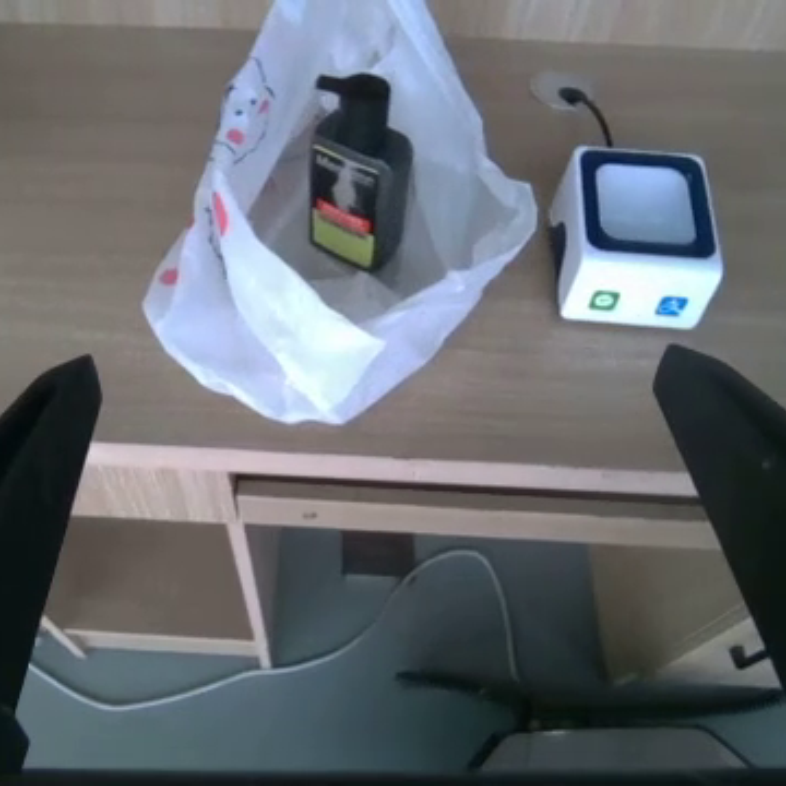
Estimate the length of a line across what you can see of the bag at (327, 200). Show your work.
Real span ~ 17.5 cm
Edge pixels: (214, 143), (489, 281)
Span in the image = sqrt((489 - 214)**2 + (281 - 143)**2) = 308 px
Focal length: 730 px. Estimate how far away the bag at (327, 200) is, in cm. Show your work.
Depth = focal length * real span / span in the image = 730 * 17.5 / 308 = 41.5 cm
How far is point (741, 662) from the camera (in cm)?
82.1
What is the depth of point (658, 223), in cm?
46.7
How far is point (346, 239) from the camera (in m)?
0.504
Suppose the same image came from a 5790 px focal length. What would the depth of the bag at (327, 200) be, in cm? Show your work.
Depth = focal length * real span / span in the image = 5790 * 17.5 / 308 = 329.0 cm
